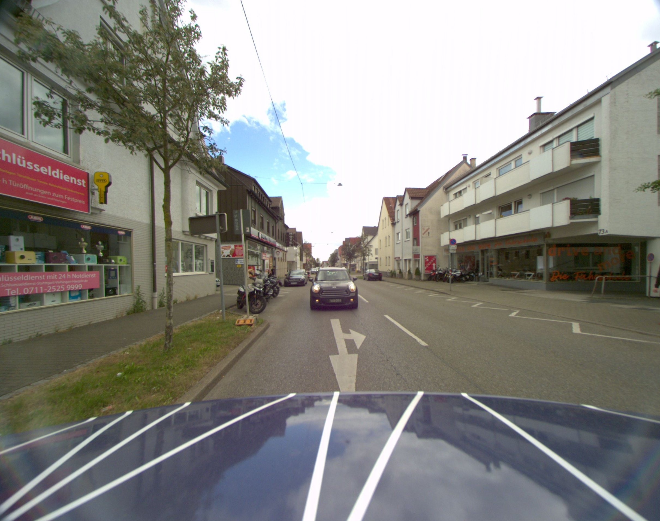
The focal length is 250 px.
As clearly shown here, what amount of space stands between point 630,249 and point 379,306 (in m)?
16.6

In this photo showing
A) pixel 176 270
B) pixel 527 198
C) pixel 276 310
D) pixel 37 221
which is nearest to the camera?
pixel 37 221

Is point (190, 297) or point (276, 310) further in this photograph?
point (190, 297)

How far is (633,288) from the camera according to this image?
1355cm

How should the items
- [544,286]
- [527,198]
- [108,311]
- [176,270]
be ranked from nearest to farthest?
[108,311], [176,270], [544,286], [527,198]

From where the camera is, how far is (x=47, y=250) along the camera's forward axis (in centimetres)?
872

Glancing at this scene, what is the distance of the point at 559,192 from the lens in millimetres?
13037

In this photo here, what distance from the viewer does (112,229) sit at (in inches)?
289

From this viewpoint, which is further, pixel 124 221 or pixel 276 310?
pixel 276 310

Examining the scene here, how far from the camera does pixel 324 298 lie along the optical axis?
8.62 meters

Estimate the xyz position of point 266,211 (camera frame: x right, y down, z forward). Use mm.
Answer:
(-6647, -5191, 26720)

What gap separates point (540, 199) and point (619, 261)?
6.73 meters

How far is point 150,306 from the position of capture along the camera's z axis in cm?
876

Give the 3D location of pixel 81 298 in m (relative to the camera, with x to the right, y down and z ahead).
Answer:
(-6.30, 0.98, 6.47)

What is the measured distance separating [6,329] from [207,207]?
9187mm

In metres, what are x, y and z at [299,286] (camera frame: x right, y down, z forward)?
(-2.75, 2.38, 22.58)

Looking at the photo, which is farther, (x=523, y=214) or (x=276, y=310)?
(x=523, y=214)

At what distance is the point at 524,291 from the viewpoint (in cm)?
1394

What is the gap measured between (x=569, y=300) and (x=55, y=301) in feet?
56.0

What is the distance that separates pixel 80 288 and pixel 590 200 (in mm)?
19597

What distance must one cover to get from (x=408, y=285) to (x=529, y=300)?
34.9 ft

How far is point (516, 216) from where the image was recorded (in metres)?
14.4

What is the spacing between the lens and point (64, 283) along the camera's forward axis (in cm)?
602
